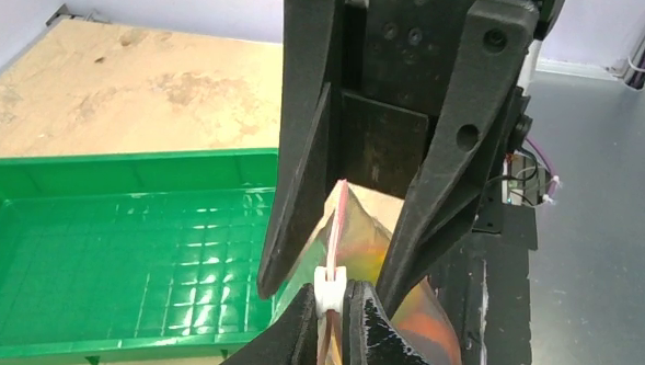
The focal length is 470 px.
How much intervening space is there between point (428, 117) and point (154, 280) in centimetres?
43.0

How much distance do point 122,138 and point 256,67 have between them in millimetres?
240

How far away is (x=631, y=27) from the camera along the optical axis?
0.709 m

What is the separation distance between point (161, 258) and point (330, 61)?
1.432 ft

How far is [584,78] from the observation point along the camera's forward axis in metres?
0.748

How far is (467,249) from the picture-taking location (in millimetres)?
536

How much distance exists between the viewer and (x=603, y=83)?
2.419 ft

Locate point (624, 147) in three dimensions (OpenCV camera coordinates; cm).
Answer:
(43.3, -5.1, 63.8)

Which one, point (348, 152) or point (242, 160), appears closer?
point (348, 152)

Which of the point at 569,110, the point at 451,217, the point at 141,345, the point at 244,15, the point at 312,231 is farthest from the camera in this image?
the point at 244,15

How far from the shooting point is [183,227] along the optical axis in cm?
57.9

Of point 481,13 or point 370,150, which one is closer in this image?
point 481,13

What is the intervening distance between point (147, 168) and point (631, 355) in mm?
577

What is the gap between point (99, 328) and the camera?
0.495 m

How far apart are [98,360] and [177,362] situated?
70 millimetres

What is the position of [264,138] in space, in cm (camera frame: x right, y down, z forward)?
(-8.0, -6.1, 68.2)

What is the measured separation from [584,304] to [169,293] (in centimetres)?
45.3

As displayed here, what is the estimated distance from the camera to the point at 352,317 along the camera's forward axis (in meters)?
0.109

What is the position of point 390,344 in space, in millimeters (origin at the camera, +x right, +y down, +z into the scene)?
(13, 32, 90)

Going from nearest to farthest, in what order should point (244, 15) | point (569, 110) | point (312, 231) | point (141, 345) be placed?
point (312, 231) < point (141, 345) < point (569, 110) < point (244, 15)

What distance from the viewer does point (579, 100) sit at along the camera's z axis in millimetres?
711

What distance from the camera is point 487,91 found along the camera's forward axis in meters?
0.156

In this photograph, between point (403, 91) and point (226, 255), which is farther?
point (226, 255)
